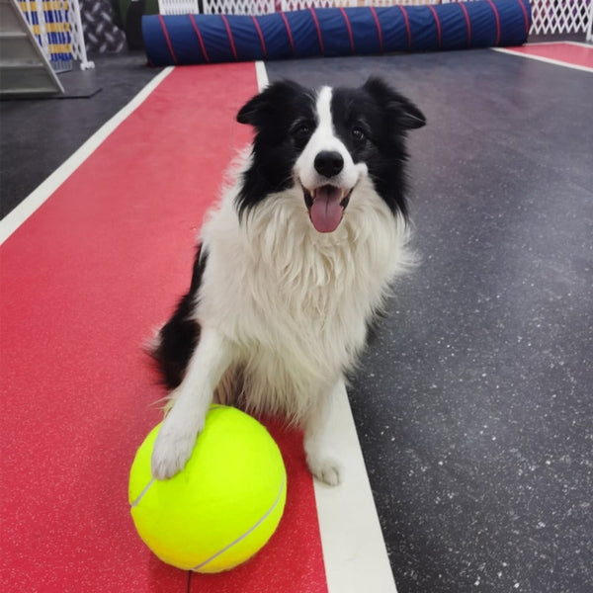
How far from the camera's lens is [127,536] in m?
1.46

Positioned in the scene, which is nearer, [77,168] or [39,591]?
[39,591]

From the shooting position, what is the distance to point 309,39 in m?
8.95

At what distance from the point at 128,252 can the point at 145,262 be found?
159 mm

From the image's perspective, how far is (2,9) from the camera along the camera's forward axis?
5.73m

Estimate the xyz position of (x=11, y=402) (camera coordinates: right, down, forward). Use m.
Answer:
(-1.01, 0.38, 1.89)

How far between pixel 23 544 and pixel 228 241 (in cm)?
100

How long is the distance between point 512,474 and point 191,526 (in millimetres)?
1034

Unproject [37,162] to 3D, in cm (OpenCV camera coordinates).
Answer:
(-203, -105, 418)

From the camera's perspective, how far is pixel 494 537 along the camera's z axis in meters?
1.49

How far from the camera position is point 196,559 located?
1238 millimetres

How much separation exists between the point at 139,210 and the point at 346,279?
216 cm

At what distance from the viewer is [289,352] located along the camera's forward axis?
1.62 metres

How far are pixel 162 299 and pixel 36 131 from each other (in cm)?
346

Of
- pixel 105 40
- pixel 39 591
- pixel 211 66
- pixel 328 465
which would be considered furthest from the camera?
pixel 105 40

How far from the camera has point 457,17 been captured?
30.2 feet

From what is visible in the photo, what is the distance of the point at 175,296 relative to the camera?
2.51 metres

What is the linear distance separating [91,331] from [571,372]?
1968 millimetres

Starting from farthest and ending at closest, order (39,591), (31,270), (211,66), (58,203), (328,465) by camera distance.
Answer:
(211,66) > (58,203) > (31,270) > (328,465) > (39,591)

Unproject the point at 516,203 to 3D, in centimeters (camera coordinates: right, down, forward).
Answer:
(147, -63, 358)

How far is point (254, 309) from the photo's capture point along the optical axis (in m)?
1.57

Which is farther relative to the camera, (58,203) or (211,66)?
(211,66)

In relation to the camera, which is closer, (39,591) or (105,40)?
(39,591)
